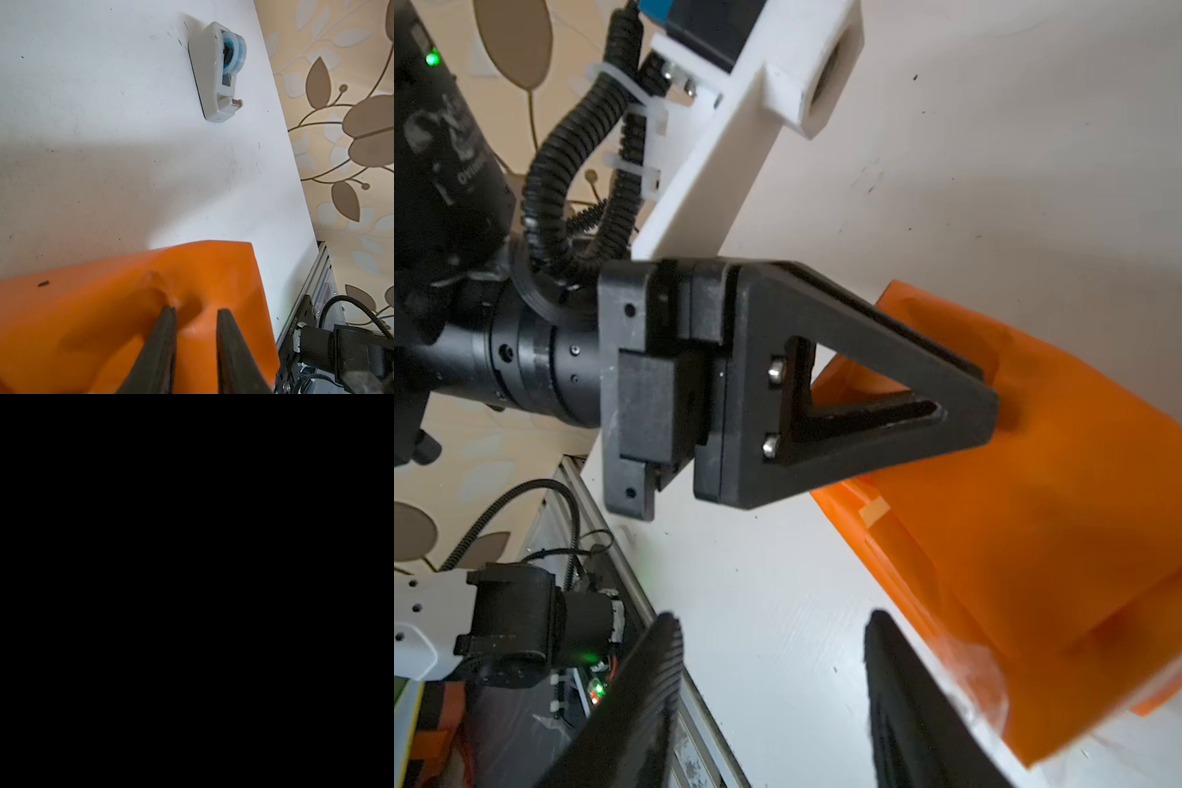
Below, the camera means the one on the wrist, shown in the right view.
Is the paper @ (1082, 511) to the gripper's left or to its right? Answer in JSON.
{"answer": "right"}
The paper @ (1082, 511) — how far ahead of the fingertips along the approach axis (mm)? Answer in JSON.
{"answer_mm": 26}
